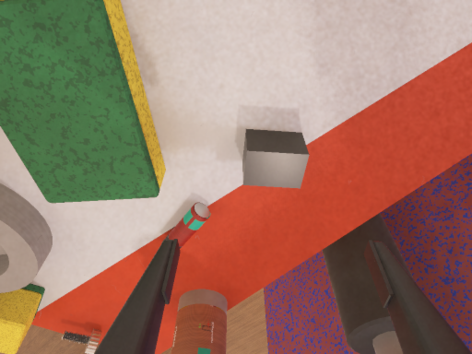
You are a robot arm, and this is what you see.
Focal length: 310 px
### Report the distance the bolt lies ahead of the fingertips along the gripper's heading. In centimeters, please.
5.9

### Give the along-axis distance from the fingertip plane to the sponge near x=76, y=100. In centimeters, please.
4.5

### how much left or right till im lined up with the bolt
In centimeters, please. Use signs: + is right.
-18.4

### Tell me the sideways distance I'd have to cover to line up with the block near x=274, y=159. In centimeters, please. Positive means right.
+0.4

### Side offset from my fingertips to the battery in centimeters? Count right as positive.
-5.1

